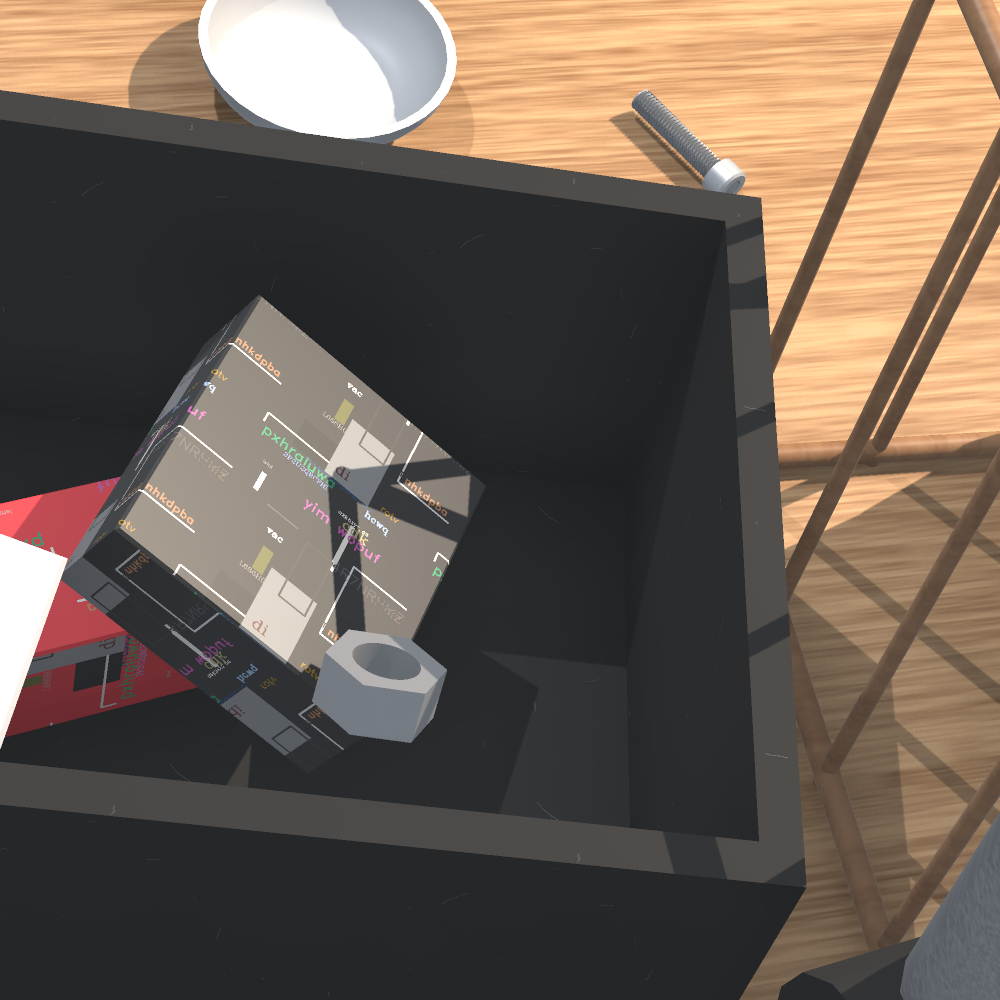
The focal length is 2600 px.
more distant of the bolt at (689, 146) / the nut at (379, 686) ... The bolt.
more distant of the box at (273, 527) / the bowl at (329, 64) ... The bowl.
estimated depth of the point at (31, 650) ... 577 millimetres.
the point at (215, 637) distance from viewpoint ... 615 millimetres.
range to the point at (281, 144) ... 652 millimetres.
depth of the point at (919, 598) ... 641 millimetres.
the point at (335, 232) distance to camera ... 671 millimetres.
